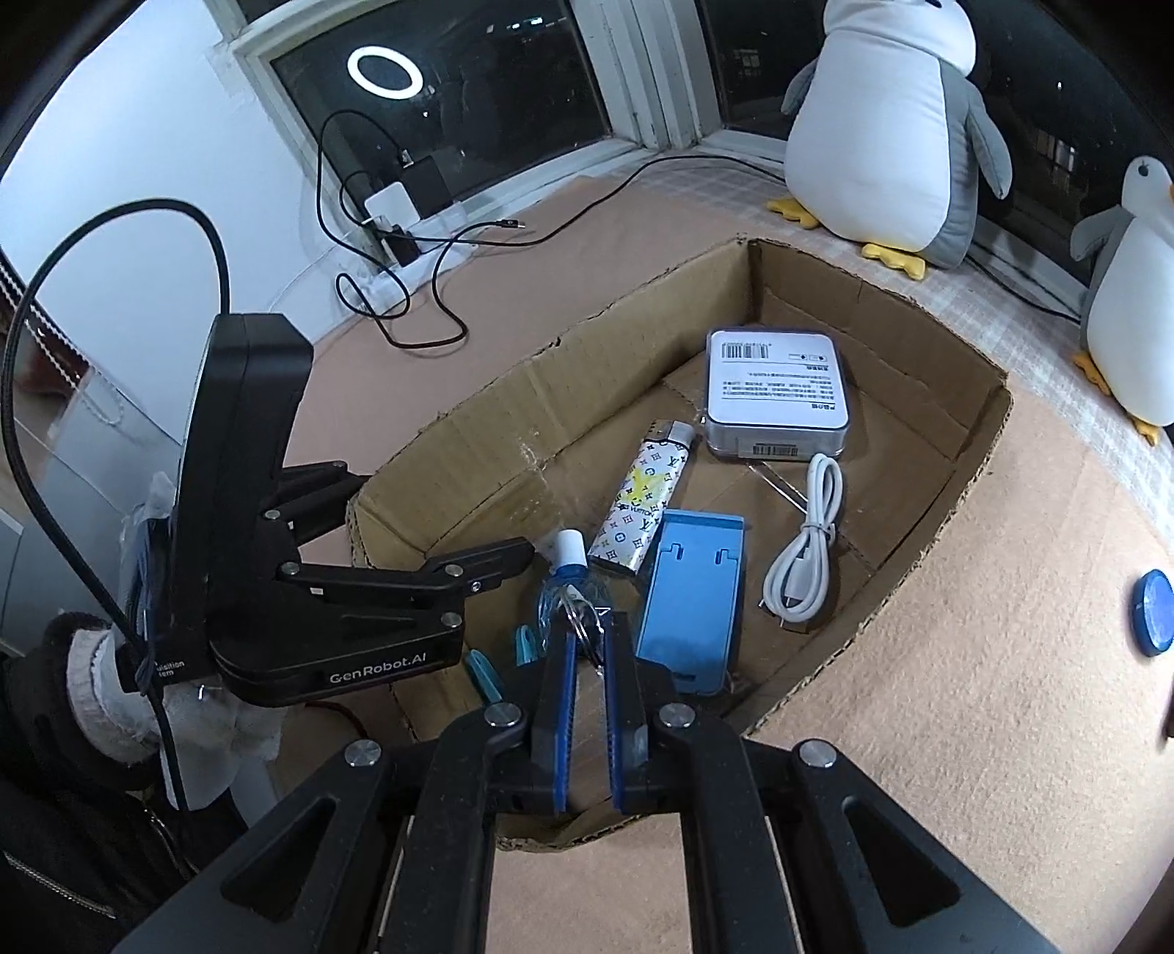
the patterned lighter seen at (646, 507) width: 2.3 cm
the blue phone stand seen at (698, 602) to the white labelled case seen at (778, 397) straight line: 9.8 cm
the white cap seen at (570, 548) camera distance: 19.2 cm
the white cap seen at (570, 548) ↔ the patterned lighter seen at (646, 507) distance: 3.8 cm
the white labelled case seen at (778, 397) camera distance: 18.8 cm
